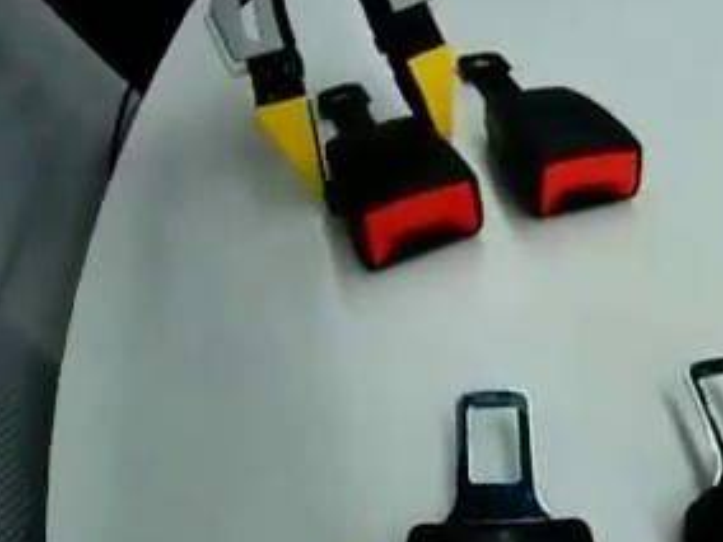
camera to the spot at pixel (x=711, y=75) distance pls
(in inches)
11.1

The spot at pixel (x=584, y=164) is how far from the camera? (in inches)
7.7

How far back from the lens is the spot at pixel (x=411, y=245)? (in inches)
8.0

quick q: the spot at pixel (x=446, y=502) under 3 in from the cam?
no

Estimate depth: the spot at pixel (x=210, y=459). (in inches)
6.8

